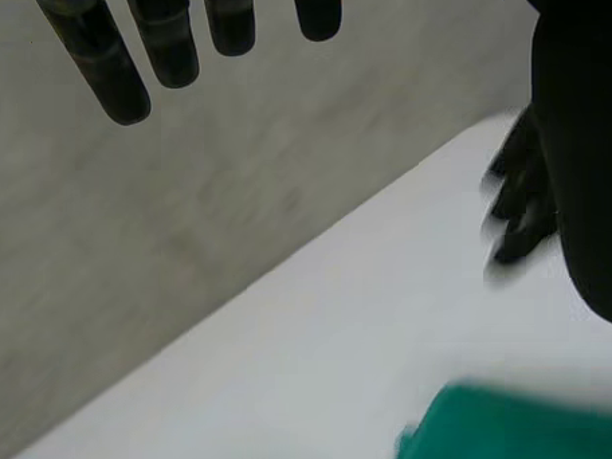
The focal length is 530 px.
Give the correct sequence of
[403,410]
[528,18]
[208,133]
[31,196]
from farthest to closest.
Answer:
[528,18]
[208,133]
[31,196]
[403,410]

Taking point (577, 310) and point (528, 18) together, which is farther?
point (528, 18)

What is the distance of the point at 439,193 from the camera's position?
759mm

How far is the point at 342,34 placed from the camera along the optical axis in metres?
0.834

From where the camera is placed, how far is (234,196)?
2.469 ft

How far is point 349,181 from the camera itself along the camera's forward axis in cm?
85.9

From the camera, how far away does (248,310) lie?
2.268 feet

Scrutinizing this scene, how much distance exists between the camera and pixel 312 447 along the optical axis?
40.2 centimetres

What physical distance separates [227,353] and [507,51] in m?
0.838

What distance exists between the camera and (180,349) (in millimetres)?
678

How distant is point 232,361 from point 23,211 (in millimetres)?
294

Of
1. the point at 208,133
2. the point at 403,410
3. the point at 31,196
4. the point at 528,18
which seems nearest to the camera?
the point at 403,410

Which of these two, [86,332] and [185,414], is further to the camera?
[86,332]

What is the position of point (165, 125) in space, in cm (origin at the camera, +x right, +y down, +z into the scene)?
(-18.1, -13.5, 69.6)

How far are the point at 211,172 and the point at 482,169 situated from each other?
390 millimetres

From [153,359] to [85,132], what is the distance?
0.971ft

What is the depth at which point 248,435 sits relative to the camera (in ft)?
1.483

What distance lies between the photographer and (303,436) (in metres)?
0.417

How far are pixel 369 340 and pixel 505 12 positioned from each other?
839 millimetres

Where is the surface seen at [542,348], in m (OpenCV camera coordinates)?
(0.176, 0.089, 0.381)

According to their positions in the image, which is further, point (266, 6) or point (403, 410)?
point (266, 6)

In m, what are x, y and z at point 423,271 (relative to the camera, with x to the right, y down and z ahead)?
(0.129, 0.046, 0.572)

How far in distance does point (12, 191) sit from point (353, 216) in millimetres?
465
